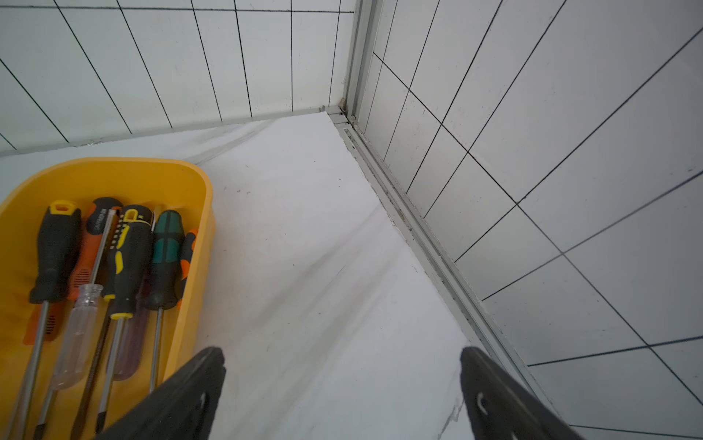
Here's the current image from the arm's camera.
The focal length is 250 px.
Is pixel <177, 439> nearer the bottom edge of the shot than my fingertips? Yes.
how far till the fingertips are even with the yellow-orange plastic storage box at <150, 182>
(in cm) 19.8 centimetres forward.
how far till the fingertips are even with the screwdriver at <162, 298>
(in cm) 10.6 centimetres forward.
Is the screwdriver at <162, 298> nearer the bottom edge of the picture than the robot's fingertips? No.
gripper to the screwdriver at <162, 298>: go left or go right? Looks like left.
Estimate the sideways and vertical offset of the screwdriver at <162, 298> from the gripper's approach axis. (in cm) Shift 16.5 centimetres to the left and 7.1 centimetres down.
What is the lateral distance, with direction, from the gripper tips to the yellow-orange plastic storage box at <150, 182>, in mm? My estimate is 216 millimetres to the left.
